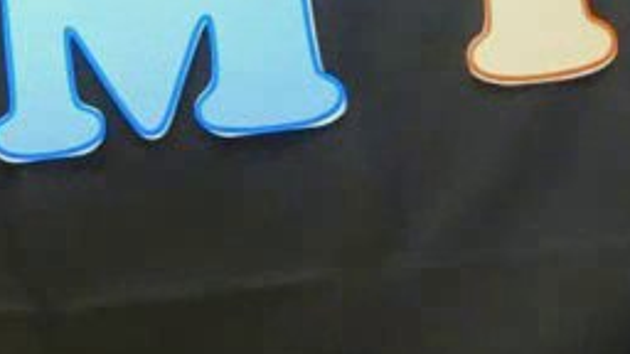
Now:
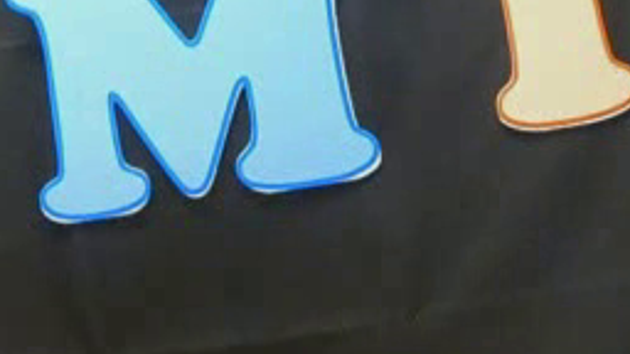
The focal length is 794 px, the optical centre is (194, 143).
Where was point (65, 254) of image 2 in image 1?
[14, 195]
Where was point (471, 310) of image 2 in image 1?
[432, 268]
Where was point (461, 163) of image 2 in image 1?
[428, 114]
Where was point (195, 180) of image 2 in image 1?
[152, 121]
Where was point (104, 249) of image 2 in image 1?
[55, 191]
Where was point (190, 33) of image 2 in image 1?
out of view
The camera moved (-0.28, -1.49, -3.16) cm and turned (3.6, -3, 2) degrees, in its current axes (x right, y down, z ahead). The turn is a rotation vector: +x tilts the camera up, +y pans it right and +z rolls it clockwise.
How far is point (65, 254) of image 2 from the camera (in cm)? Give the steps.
Match in image 1: (14, 195)
Lens distortion: too large to triangulate
Estimated depth ≈ 80.3 cm
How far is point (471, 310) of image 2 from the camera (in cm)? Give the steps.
Match in image 1: (432, 268)
Lens distortion: too large to triangulate
Estimated depth ≈ 76.1 cm
